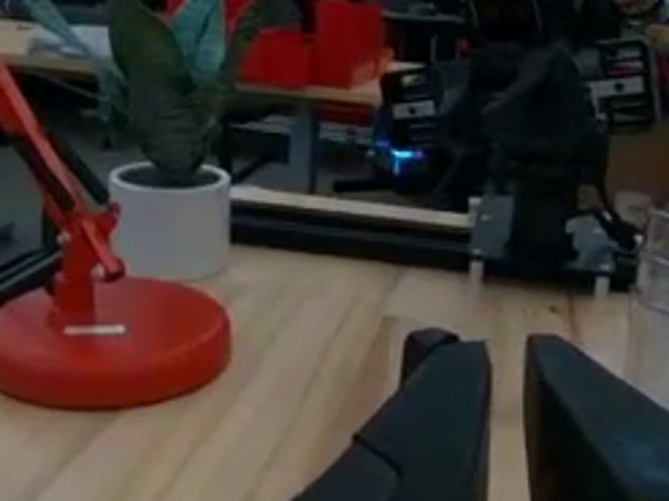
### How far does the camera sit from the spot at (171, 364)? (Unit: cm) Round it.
In this image, the depth of the spot at (171, 364) is roughly 52cm.

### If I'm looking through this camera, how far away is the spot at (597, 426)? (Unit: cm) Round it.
The spot at (597, 426) is at a depth of 8cm.

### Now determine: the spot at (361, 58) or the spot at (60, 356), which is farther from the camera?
Comparing the spot at (361, 58) with the spot at (60, 356), the object at greater depth is the spot at (361, 58).

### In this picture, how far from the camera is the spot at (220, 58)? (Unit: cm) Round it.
The camera sees the spot at (220, 58) at a depth of 70cm.

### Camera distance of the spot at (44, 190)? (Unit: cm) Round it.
Judging by eye, the spot at (44, 190) is 57cm from the camera.

